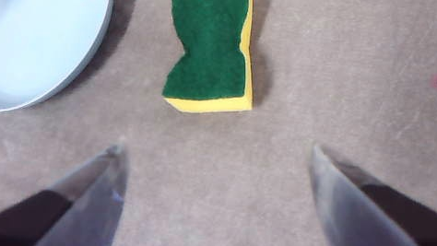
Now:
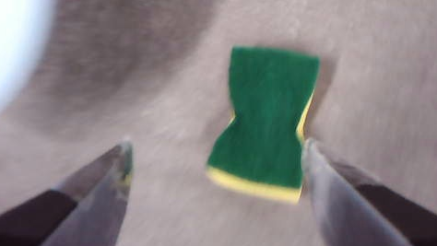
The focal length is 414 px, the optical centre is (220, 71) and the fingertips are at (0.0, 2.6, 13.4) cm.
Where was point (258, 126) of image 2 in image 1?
[201, 50]
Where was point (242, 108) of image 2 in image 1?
[187, 39]
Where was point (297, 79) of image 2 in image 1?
[230, 2]
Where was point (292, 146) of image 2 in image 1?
[234, 58]
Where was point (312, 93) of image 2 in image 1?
[247, 12]
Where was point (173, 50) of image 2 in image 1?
[129, 12]
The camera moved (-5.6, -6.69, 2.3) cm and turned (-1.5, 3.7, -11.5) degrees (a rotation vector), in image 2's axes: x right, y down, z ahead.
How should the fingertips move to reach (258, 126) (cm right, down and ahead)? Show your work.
Same point in image 1: (201, 50)
Lens distortion: small
Corrected for the turn = (201, 50) rotated by (1.5, -3.7, 11.5) degrees = (180, 33)
Shift in y = 33 − 126 = -93 px
Pixels from centre = 33 − 71 = -38 px
Depth = (focal length × move down − pixels from centre × move ahead) ÷ shift = (414 × (-6.69) − (-38) × 2.3) ÷ (-93) = (-2769.66 − (-87.4)) ÷ (-93) = -2682.26 ÷ (-93) = 28.8 cm
Right of the camera = (x − centre x) × depth ÷ focal length = (258 − 220) × 28.8 ÷ 414 = 2.6 cm
Down from the camera = (y − centre y) × depth ÷ focal length = (126 − 71) × 28.8 ÷ 414 = 3.8 cm
From the fingertips = (right, down, depth) − fingertips = (2.6, 3.8, 28.8) − (0.0, 2.6, 13.4) = (2.6, 1.2, 15.4) cm
Between the fingers? no
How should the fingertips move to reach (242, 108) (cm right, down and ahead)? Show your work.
Same point in image 1: (187, 39)
Lens distortion: small
Corrected for the turn = (187, 39) rotated by (1.5, -3.7, 11.5) degrees = (168, 19)
Shift in y = 19 − 108 = -89 px
Pixels from centre = 19 − 71 = -52 px
Depth = (focal length × move down − pixels from centre × move ahead) ÷ shift = (414 × (-6.69) − (-52) × 2.3) ÷ (-89) = (-2769.66 − (-119.6)) ÷ (-89) = -2650.06 ÷ (-89) = 29.8 cm
Right of the camera = (x − centre x) × depth ÷ focal length = (242 − 220) × 29.8 ÷ 414 = 1.6 cm
Down from the camera = (y − centre y) × depth ÷ focal length = (108 − 71) × 29.8 ÷ 414 = 2.7 cm
From the fingertips = (right, down, depth) − fingertips = (1.6, 2.7, 29.8) − (0.0, 2.6, 13.4) = (1.6, 0.1, 16.4) cm
Between the fingers? no
